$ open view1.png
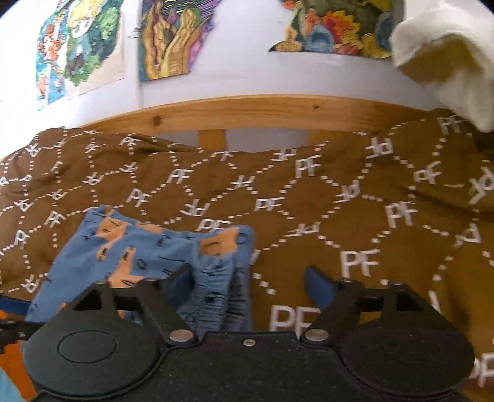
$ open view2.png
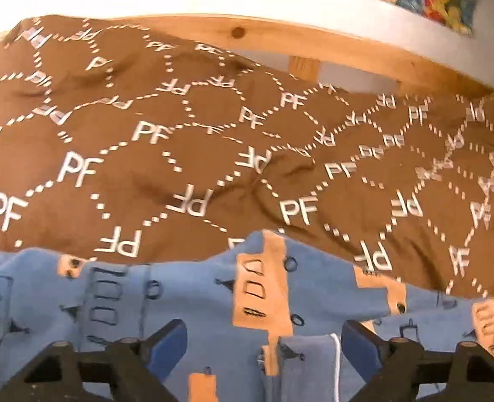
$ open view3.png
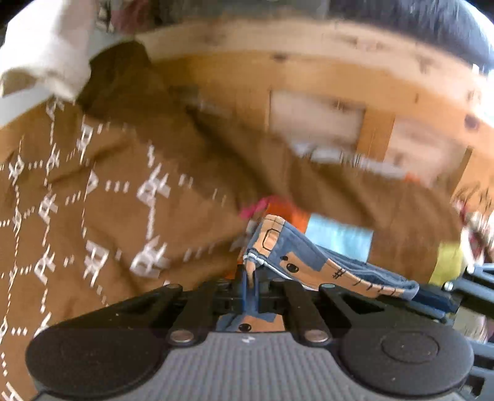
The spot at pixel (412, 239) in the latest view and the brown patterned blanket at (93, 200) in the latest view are 25.6 cm apart.
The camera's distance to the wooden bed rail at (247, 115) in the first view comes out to 36.0 cm.
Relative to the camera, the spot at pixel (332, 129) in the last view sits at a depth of 30.6 cm.
